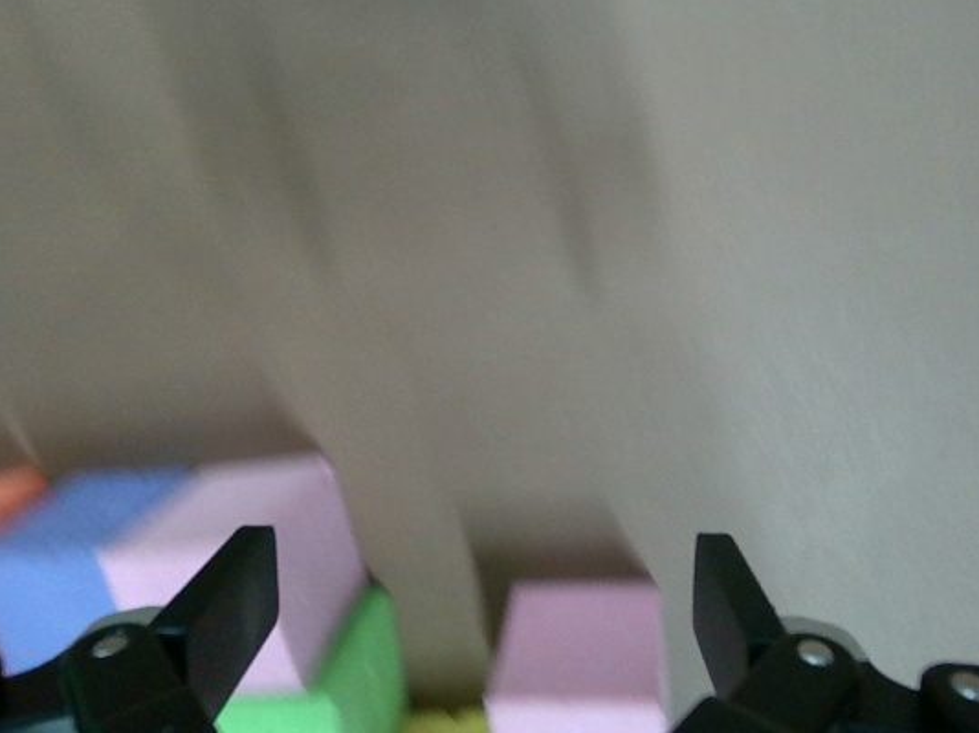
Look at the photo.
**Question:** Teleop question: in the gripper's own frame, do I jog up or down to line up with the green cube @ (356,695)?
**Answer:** Down

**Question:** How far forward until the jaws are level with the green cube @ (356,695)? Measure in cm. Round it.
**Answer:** Roughly 10 cm

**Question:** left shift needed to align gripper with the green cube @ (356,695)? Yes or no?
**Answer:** Yes

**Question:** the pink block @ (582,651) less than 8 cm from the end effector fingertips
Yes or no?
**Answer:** No

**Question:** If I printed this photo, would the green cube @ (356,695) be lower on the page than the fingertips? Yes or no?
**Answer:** Yes

